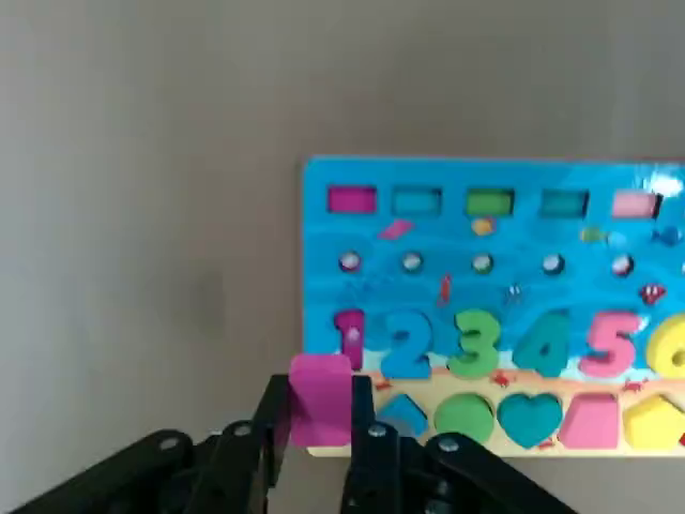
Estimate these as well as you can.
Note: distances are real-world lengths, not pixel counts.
<question>Measure the straight-line distance from the spot at pixel (394, 481) to the spot at pixel (390, 71). Tell me briefly.</question>
<answer>Estimated: 18.2 centimetres.</answer>
<question>How long would a straight line from the spot at pixel (257, 303) to the spot at pixel (579, 416) be? Answer in a sentence.</question>
<answer>My estimate is 20.2 centimetres.</answer>
<question>From the camera's point of view, which is nearer: the spot at pixel (394, 481) or the spot at pixel (657, 46)? Answer in a sentence.</question>
<answer>I'd say the spot at pixel (394, 481).</answer>
<question>Can you tell how far the spot at pixel (257, 303) is from the camera? Answer in a sentence.</question>
<answer>The depth is 23.4 centimetres.</answer>
